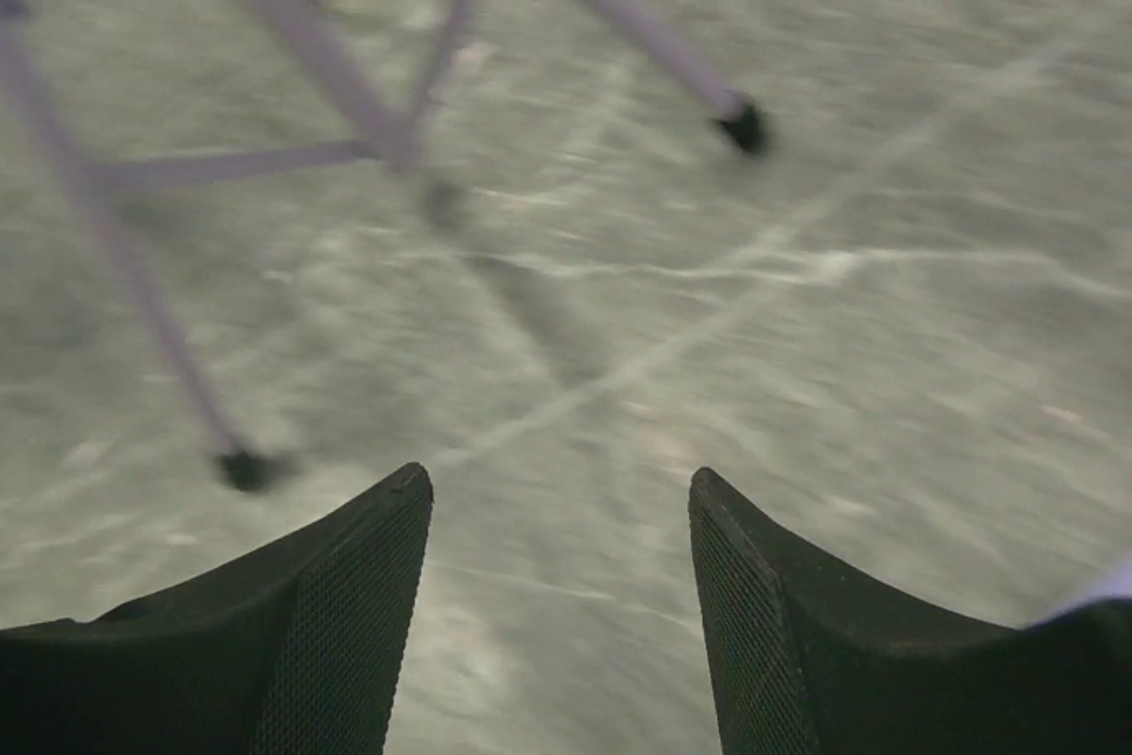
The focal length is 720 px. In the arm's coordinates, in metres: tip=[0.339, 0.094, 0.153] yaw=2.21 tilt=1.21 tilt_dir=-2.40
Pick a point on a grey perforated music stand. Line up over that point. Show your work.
Grey perforated music stand: at (334, 81)
Spot straight below the gripper: (664, 557)
Gap right in the picture ≈ -0.122 m
Gap up in the picture ≈ 0.193 m
Picture right, in the arm's axes = (cos(yaw), sin(yaw)) = (cos(2.21), sin(2.21)) = (-0.597, 0.803)
Picture up, in the arm's axes = (-sin(yaw), cos(yaw)) = (-0.803, -0.597)
Move = gap right * picture right + gap up * picture up = -0.122 * (-0.597, 0.803) + 0.193 * (-0.803, -0.597) = (-0.082, -0.213) m
Goal = tip + move = (0.339, 0.094) + (-0.082, -0.213) = (0.257, -0.119) m
Distance to move = sqrt((-0.082)^2 + (-0.213)^2) = 0.228 m
Lined up already (within 0.02 m)? 0.228 >= 0.02, so no
